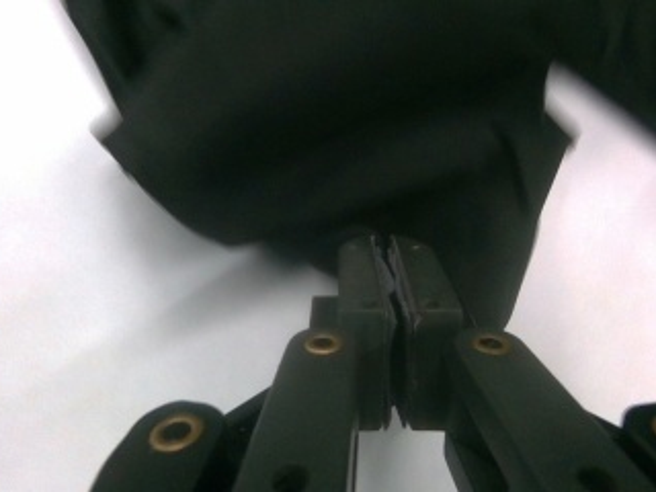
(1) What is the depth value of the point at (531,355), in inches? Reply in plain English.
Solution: The estimated depth of the point at (531,355) from the camera is 2.6 inches.
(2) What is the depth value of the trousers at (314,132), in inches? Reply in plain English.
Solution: The estimated depth of the trousers at (314,132) from the camera is 4.3 inches.
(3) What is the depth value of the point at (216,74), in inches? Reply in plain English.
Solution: The estimated depth of the point at (216,74) from the camera is 3.9 inches.
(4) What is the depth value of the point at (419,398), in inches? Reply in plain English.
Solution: The estimated depth of the point at (419,398) from the camera is 3.1 inches.
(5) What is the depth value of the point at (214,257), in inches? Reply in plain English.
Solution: The estimated depth of the point at (214,257) from the camera is 4.9 inches.
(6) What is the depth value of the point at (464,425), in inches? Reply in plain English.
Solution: The estimated depth of the point at (464,425) from the camera is 2.7 inches.
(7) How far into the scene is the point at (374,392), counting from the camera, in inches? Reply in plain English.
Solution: The point at (374,392) lies at roughly 3.1 inches from the camera.
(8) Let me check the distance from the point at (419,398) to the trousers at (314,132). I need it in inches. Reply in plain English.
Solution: distance from the point at (419,398) to the trousers at (314,132) is roughly 2.6 inches
